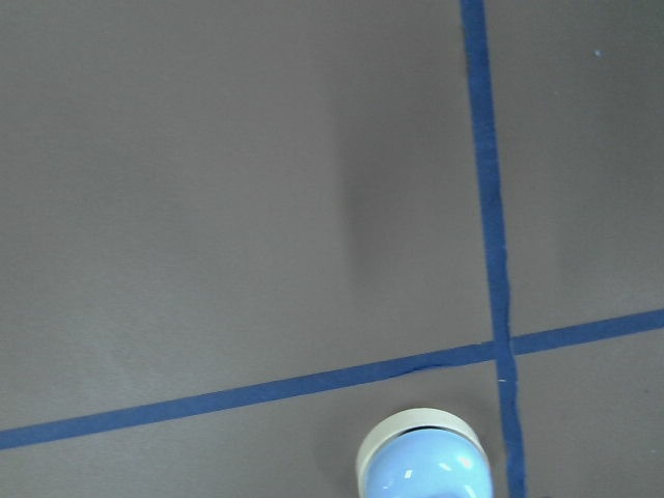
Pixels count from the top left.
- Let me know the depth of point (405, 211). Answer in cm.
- 21.9 centimeters.
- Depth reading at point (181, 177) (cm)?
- Somewhere near 21.2 centimeters.
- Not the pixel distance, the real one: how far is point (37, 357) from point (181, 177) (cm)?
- About 11.1 centimeters, straight-line.
